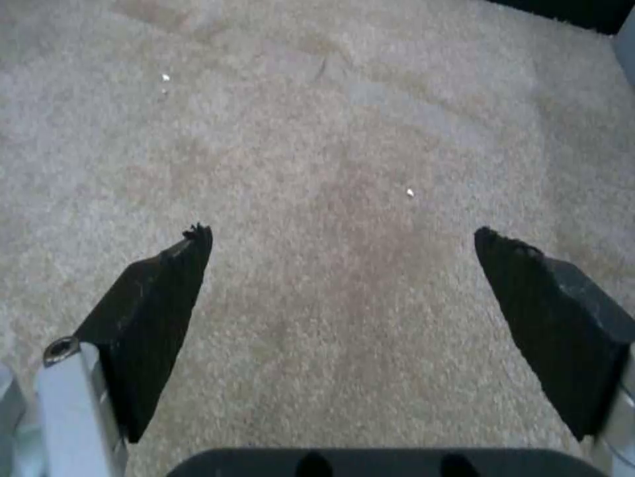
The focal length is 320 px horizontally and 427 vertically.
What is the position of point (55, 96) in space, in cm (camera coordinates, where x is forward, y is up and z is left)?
(31.7, 10.8, 26.2)

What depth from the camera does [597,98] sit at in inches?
16.87

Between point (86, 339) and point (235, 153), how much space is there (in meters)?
0.243

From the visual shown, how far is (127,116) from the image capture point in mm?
312

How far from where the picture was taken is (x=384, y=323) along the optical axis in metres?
0.217

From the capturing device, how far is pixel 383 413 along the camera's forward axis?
0.185 metres

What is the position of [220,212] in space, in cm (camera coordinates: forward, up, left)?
(25.6, 1.7, 7.8)

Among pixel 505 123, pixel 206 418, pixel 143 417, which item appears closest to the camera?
pixel 143 417

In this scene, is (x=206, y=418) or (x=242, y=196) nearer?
(x=206, y=418)

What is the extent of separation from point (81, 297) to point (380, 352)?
0.195 meters

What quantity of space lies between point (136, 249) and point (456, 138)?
0.315 m

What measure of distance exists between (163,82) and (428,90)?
30.9 cm

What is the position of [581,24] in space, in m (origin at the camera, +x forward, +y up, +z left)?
(0.563, 0.287, -0.464)

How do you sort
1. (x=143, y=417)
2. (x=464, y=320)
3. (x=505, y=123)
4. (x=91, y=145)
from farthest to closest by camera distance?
(x=505, y=123), (x=91, y=145), (x=464, y=320), (x=143, y=417)

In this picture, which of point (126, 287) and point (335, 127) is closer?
point (126, 287)

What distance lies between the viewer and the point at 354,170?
0.983 ft

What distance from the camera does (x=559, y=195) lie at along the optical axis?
0.309 m

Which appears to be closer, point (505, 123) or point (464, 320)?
point (464, 320)

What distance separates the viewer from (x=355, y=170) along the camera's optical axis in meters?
0.300

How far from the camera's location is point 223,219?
253 millimetres

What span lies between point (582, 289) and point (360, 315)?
0.473 feet

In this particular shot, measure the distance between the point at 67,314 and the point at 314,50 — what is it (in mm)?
351

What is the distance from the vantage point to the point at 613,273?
0.855 feet
